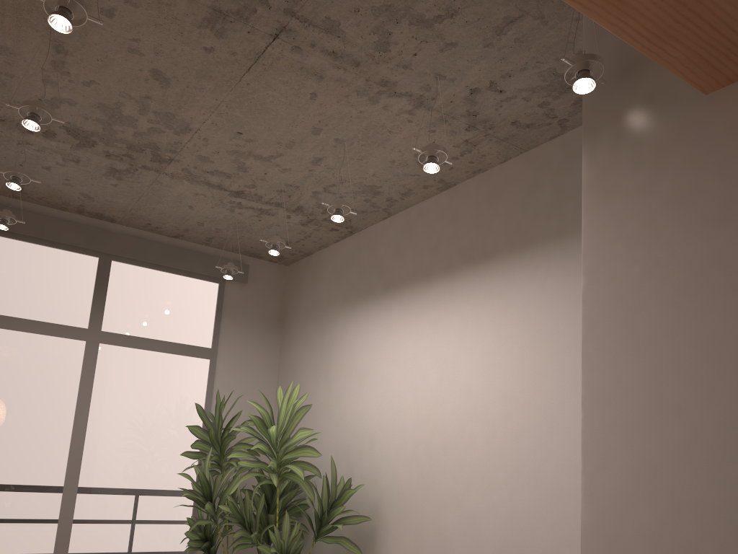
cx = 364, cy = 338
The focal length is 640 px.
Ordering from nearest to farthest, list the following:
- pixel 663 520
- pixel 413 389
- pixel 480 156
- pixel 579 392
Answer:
pixel 663 520 → pixel 579 392 → pixel 480 156 → pixel 413 389

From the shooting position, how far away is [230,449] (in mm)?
5005

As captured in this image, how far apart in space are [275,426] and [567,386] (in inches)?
68.9

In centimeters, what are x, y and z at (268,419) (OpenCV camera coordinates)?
(-61, 51, 405)

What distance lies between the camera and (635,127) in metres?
2.15

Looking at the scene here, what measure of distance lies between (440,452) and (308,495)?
0.89m

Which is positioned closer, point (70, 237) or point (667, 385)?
point (667, 385)

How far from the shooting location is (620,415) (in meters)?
2.02

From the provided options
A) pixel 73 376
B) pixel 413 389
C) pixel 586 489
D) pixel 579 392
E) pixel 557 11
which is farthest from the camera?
pixel 73 376

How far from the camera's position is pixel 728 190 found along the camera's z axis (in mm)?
1843

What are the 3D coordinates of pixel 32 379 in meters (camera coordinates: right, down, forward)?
(-2.49, 0.31, 4.78)

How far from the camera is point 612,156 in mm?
2212

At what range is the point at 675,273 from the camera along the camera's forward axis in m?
1.94

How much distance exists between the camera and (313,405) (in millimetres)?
5221

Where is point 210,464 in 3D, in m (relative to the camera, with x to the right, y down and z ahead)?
(-1.18, 0.97, 4.90)

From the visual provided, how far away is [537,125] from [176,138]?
2.05m

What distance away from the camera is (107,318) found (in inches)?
202

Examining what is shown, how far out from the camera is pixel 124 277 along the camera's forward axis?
524 cm

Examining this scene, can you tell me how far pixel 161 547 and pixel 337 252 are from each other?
9.16 feet

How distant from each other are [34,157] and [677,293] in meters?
3.93

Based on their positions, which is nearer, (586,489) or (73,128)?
(586,489)

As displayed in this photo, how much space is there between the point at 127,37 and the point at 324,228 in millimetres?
2358
